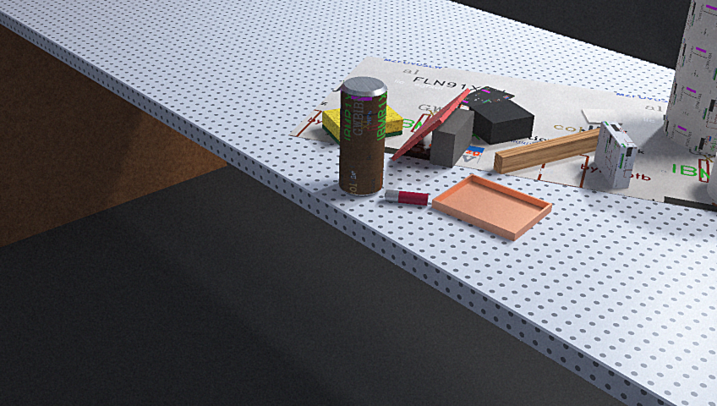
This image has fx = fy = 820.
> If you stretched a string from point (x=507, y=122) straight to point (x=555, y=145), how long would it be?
7.6 cm.
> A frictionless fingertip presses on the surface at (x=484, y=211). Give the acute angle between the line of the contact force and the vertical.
0 degrees.
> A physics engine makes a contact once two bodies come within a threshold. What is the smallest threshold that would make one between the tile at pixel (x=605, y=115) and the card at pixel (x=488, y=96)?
10.2 cm.
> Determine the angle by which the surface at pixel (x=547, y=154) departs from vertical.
0 degrees.
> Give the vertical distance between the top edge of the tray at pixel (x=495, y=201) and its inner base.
0.8 cm.
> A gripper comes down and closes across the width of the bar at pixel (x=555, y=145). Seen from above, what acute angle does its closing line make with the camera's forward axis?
28 degrees.
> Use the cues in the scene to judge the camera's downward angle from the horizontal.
30 degrees.
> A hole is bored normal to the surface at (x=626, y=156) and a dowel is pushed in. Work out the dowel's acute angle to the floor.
0 degrees.
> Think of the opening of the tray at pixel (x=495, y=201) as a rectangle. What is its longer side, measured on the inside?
10.5 cm.
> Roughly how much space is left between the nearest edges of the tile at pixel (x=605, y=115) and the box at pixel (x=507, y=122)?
10.4 cm.
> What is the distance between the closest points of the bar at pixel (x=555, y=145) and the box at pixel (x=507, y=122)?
5.3 cm.
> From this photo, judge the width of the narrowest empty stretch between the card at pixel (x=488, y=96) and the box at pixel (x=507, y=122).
4.1 cm.
